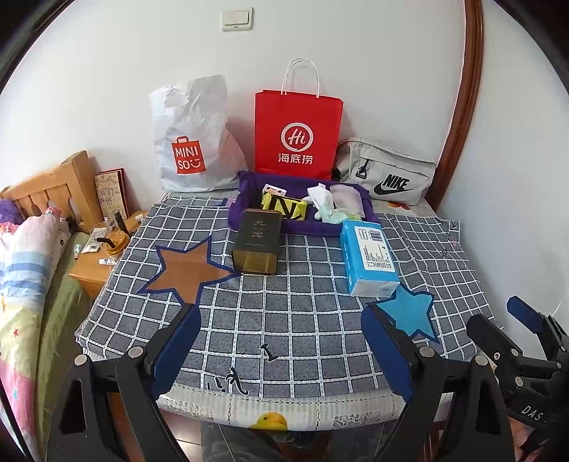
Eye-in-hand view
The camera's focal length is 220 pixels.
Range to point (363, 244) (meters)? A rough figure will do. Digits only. 0.40
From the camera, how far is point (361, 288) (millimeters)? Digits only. 361
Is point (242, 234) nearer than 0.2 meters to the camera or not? No
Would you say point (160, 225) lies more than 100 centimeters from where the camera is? No
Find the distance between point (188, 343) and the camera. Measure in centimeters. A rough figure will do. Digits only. 9
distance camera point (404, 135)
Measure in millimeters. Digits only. 613
